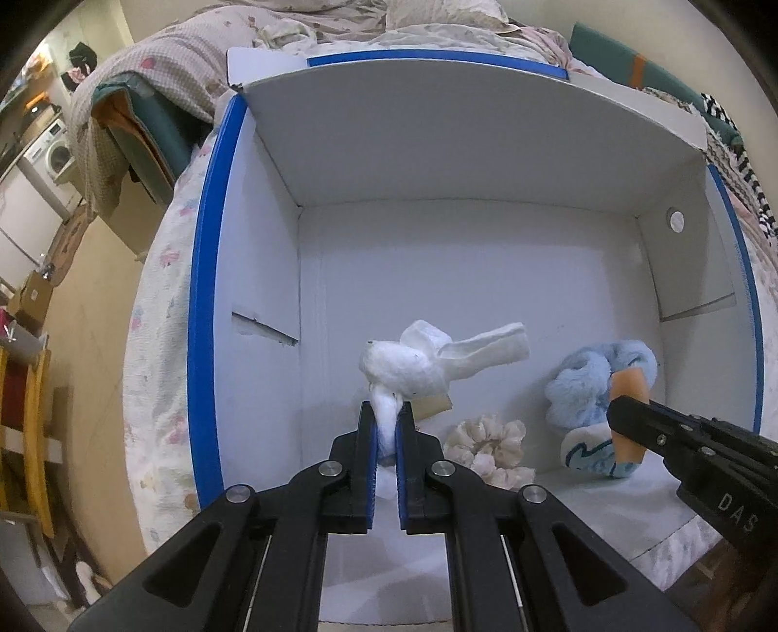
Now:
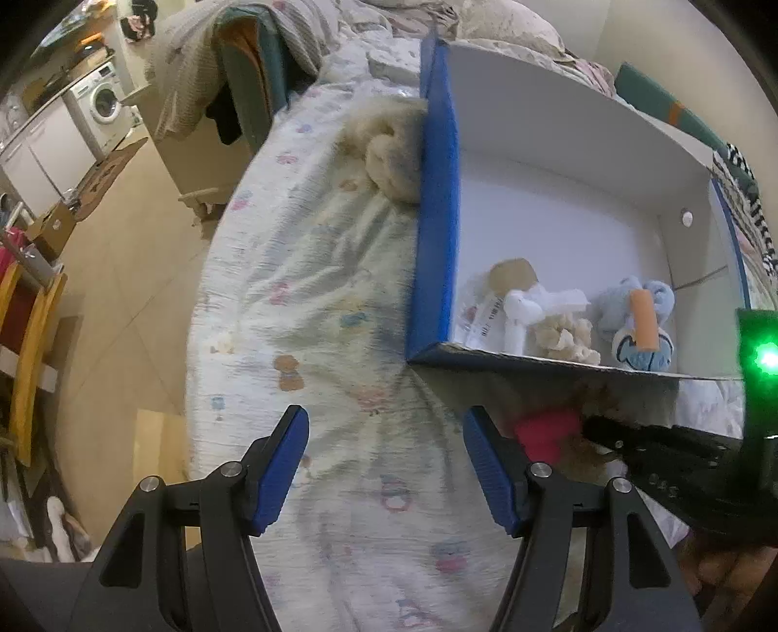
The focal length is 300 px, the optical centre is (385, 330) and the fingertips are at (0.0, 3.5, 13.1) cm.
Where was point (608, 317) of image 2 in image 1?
[557, 412]
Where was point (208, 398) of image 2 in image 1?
[147, 531]
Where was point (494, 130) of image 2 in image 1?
[368, 168]
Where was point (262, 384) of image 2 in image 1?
[180, 523]
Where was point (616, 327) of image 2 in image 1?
[568, 426]
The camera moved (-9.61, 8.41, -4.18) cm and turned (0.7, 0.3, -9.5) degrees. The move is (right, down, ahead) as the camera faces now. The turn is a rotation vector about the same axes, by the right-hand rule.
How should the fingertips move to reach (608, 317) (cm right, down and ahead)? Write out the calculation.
Match in image 1: (557, 412)
Lens distortion: too large to triangulate
Depth ≈ 20.9 cm
Right of the camera ≈ 19.4 cm
Down from the camera ≈ -1.2 cm
Offset = (right, down, depth) - fingertips = (19.4, -1.2, 20.9) - (0.0, 3.5, 13.1) = (19.4, -4.7, 7.8) cm
Would closing now pinch that exact spot? no
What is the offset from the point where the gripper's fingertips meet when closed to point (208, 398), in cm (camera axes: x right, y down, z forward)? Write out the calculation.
Match in image 1: (147, 531)
Lens distortion: too large to triangulate
Depth ≈ 18.5 cm
Right of the camera ≈ -12.8 cm
Down from the camera ≈ 4.9 cm
Offset = (right, down, depth) - fingertips = (-12.8, 4.9, 18.5) - (0.0, 3.5, 13.1) = (-12.8, 1.4, 5.4) cm
Would closing now pinch that exact spot? no
